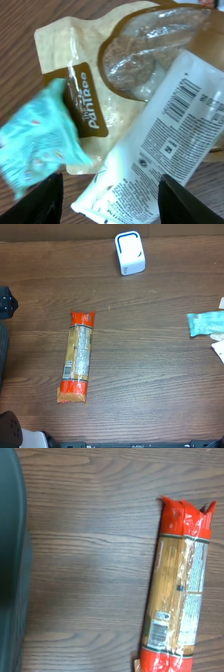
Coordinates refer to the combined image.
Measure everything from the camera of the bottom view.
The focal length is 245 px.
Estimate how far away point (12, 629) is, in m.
0.136
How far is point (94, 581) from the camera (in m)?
0.398
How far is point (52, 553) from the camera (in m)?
0.391
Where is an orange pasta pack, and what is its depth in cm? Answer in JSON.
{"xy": [179, 598], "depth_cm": 37.1}
